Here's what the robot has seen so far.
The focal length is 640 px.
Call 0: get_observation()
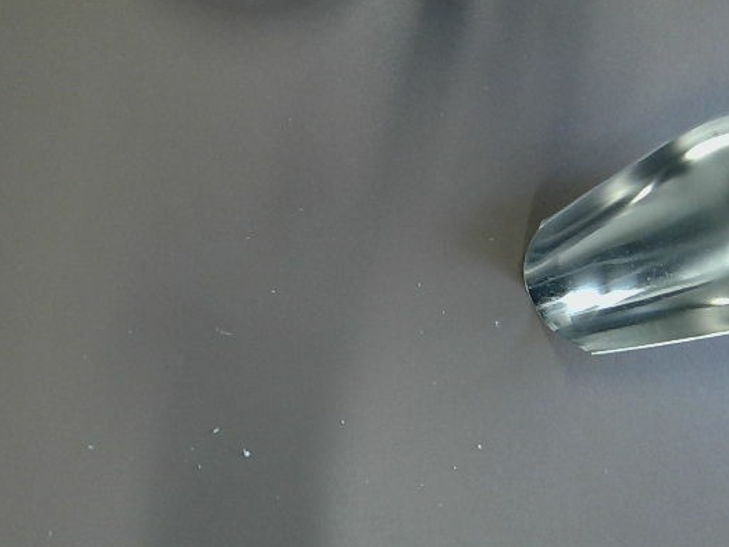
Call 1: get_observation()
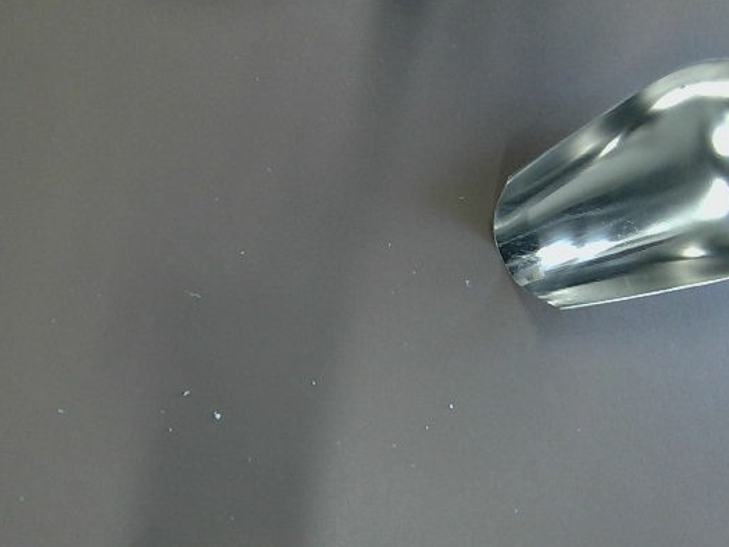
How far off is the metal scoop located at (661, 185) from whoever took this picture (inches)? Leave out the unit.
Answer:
11.8
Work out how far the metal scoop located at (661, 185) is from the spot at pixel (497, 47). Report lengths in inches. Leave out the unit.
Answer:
4.2
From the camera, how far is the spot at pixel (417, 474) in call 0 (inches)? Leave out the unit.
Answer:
12.9
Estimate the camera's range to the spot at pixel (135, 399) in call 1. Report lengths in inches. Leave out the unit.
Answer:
12.9
